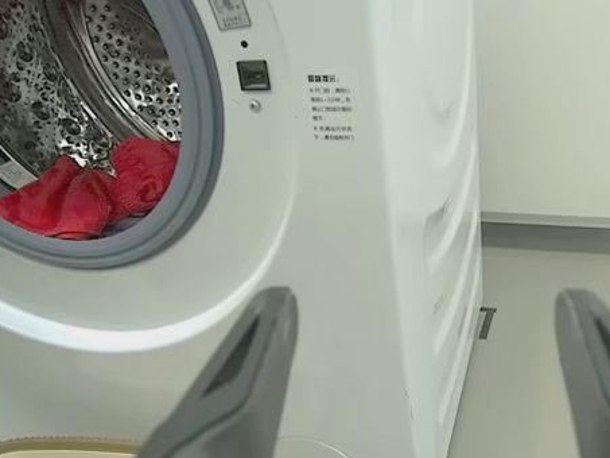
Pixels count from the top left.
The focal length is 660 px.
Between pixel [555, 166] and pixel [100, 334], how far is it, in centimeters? 69.1cm
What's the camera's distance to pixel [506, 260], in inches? 42.5in
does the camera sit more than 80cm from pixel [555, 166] yes
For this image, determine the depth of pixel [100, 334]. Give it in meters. 0.629m
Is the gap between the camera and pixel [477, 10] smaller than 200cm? yes
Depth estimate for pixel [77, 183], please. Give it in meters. 0.680m
